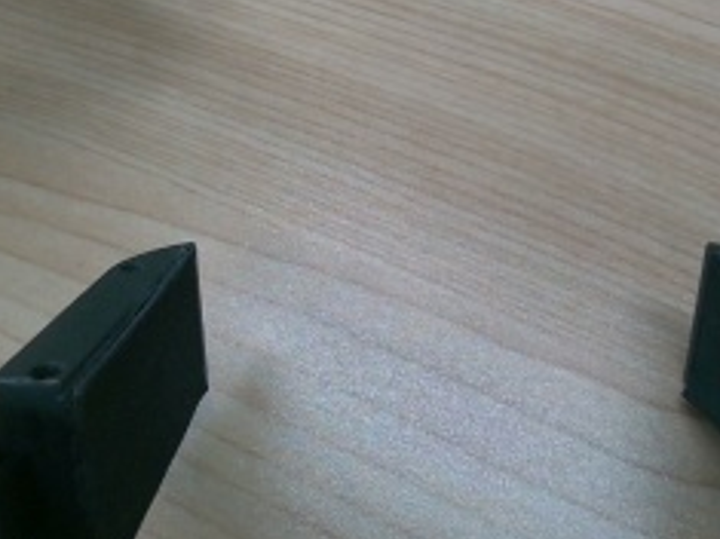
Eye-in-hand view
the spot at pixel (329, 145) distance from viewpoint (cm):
13.0
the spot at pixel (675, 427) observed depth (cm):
10.1
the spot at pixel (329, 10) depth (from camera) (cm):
14.6
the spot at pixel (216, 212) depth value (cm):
12.7
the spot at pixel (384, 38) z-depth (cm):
14.0
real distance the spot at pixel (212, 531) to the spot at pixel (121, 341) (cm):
4.7
